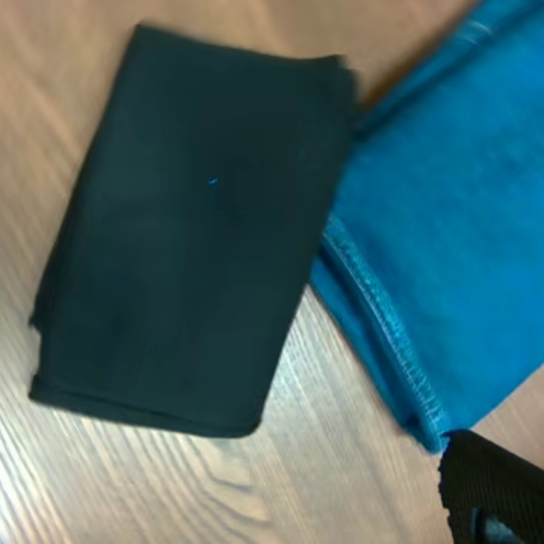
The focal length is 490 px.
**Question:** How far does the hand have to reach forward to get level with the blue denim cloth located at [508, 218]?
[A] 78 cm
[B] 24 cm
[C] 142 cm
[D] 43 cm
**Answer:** B

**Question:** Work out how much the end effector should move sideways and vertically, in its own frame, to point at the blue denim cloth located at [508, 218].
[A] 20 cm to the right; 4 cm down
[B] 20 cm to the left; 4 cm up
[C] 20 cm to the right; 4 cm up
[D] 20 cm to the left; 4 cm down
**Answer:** A

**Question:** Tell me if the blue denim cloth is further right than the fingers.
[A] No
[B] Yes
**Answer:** B

